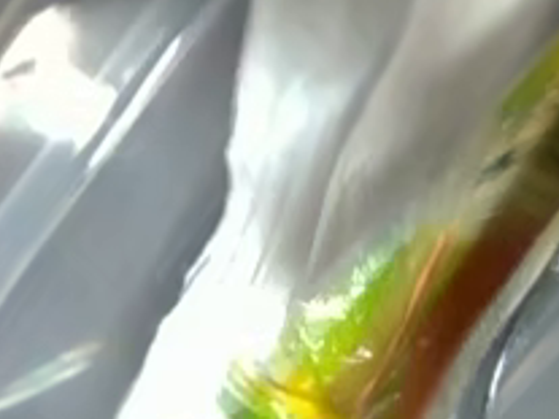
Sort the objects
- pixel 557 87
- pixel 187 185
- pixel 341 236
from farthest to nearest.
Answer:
pixel 187 185 → pixel 341 236 → pixel 557 87

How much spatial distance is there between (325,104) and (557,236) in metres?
0.059

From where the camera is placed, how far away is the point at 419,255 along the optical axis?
0.186 meters

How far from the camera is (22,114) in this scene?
0.247 m

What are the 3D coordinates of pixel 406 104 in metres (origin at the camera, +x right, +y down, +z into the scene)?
(0.028, -0.023, 0.189)

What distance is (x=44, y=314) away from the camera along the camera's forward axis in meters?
0.252

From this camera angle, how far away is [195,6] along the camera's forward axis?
225mm

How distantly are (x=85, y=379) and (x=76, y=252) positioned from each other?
35mm

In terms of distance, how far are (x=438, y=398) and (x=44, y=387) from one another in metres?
0.117

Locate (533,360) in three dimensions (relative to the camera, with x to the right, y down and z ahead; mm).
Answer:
(57, 34, 198)

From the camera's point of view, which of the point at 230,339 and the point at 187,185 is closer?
the point at 230,339

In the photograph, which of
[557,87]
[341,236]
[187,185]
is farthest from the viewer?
[187,185]

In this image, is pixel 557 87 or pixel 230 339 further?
pixel 230 339

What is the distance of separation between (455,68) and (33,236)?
5.11 inches

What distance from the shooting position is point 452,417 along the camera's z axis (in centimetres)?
19.6

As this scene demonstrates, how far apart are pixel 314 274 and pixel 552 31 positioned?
75mm

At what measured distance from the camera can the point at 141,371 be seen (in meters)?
0.241

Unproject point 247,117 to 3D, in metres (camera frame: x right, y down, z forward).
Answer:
(-0.008, -0.022, 0.211)

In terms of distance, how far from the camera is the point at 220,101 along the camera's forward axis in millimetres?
226

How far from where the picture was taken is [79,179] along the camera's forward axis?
24.3 cm

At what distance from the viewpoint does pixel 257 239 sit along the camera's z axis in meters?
0.210

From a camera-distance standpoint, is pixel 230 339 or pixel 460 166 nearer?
pixel 460 166

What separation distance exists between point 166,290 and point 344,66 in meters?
0.081
